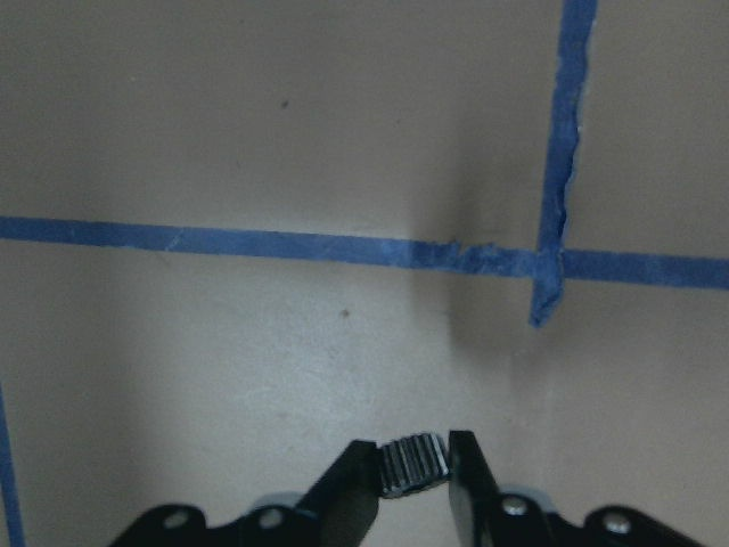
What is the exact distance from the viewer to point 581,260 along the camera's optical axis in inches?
6.83

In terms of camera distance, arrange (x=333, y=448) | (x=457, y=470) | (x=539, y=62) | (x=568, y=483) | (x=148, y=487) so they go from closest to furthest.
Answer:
1. (x=457, y=470)
2. (x=539, y=62)
3. (x=568, y=483)
4. (x=333, y=448)
5. (x=148, y=487)

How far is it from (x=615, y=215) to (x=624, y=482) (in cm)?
9.5

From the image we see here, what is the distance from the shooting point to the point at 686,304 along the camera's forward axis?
0.555ft

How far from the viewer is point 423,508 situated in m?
0.208

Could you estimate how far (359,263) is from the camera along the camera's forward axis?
0.192 metres

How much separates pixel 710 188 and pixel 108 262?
0.719 ft

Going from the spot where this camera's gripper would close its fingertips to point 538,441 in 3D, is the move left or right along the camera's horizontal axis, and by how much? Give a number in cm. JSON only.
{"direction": "right", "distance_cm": 5.0}

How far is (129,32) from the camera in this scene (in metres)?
0.194

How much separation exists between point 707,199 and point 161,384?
0.701 ft

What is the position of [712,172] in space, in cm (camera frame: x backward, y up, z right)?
(-15.9, 3.0, 10.4)

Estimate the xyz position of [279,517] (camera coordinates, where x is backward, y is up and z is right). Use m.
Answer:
(-0.109, -0.050, -0.018)

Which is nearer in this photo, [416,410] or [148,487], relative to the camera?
[416,410]

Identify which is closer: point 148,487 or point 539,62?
point 539,62

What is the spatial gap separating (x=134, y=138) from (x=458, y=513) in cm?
17.3

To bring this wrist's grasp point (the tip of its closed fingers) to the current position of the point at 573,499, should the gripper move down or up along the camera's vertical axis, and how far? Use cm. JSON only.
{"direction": "down", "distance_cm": 2.5}

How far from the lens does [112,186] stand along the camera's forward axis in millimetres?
210

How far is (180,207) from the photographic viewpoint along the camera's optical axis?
8.05 inches

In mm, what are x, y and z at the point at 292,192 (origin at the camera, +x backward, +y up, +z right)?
(-192, 30, -27)

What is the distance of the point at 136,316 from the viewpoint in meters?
0.220

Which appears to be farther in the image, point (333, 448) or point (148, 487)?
point (148, 487)

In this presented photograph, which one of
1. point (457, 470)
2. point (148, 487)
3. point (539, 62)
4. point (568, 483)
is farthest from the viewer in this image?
point (148, 487)

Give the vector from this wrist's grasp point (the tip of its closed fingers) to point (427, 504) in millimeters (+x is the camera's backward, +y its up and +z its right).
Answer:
(-47, -33, 12)

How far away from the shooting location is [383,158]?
0.182 m

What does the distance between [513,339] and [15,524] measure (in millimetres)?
265

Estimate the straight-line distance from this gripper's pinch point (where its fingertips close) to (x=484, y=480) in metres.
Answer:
0.038
